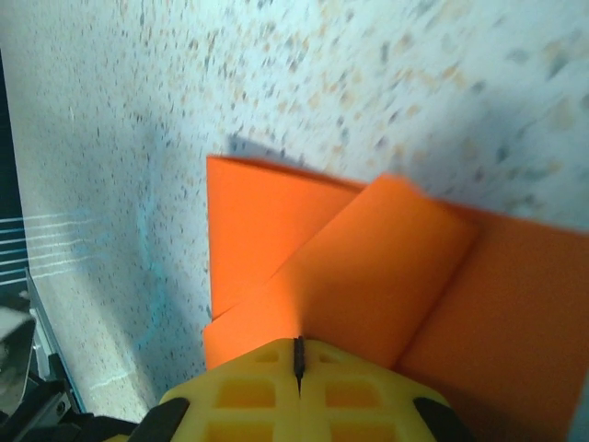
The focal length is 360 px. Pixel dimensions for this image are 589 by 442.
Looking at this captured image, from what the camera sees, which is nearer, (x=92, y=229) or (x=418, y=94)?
(x=418, y=94)

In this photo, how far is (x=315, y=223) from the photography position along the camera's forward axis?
8.3 centimetres

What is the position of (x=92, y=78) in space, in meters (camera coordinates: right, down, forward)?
(-0.113, -0.081, 0.199)

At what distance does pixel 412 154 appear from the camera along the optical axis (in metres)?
0.067

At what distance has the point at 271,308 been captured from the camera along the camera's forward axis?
3.87 inches

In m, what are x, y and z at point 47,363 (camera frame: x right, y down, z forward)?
(-0.340, 0.190, 0.488)

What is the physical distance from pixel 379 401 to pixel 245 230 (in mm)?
58

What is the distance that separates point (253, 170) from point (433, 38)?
5.2 centimetres

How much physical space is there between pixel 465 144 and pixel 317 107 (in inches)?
1.38

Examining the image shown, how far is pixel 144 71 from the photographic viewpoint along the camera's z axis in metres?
0.147

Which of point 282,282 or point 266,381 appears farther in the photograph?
point 282,282

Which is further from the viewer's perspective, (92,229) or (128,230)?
(92,229)

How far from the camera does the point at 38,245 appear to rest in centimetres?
46.0

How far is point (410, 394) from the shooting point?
6.2 cm

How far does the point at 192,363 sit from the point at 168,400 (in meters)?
0.099

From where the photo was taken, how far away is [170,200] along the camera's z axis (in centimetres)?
14.6

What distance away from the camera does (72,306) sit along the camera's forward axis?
342 mm
